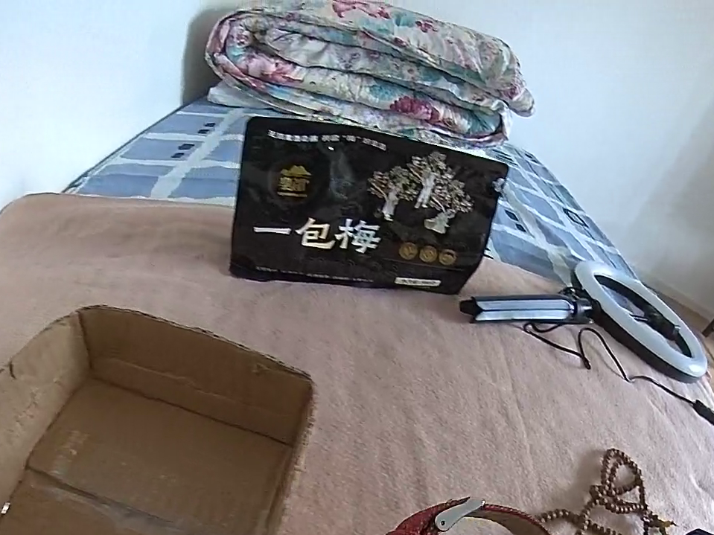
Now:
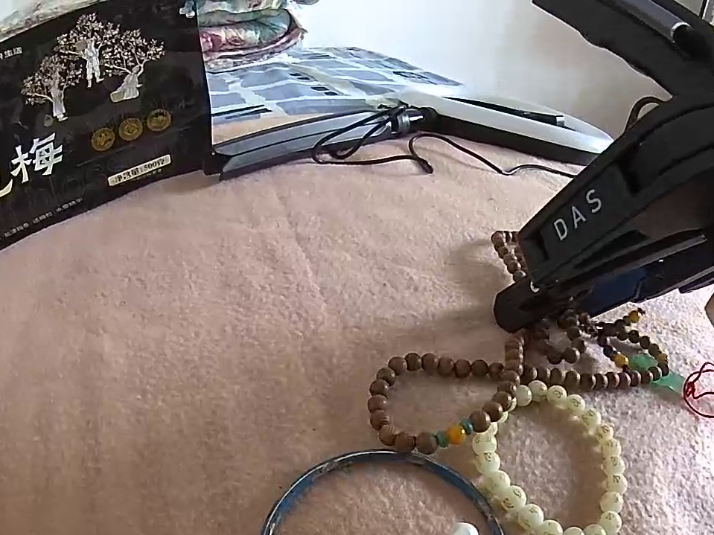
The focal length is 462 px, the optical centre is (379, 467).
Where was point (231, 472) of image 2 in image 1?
out of view
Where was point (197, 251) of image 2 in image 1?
[465, 386]
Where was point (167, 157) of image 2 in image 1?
[438, 281]
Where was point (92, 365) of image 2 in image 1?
[415, 443]
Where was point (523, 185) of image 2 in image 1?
[636, 395]
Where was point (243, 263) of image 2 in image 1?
[491, 411]
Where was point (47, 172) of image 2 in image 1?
[360, 250]
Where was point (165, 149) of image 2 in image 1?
[440, 275]
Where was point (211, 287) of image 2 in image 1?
[476, 422]
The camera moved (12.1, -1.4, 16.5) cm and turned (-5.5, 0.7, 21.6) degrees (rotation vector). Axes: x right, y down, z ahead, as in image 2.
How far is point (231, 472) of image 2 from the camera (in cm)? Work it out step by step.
Match in image 1: out of view, so can't triangulate
Depth ≈ 13.4 cm
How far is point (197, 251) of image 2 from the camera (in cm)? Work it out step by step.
Match in image 1: (465, 386)
Lens distortion: too large to triangulate
Depth ≈ 20.0 cm
